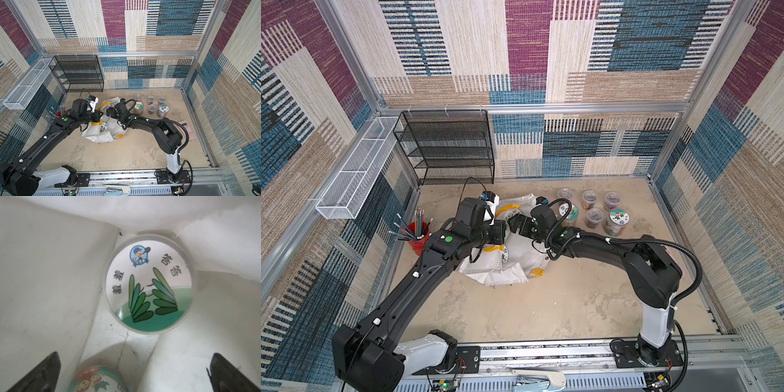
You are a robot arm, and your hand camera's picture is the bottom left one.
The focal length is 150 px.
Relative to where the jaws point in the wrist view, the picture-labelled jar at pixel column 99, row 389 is 8.9 cm down.
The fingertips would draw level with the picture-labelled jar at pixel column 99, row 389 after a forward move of 3.5 cm.
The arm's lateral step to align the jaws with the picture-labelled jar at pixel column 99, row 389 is 4.0 cm left.
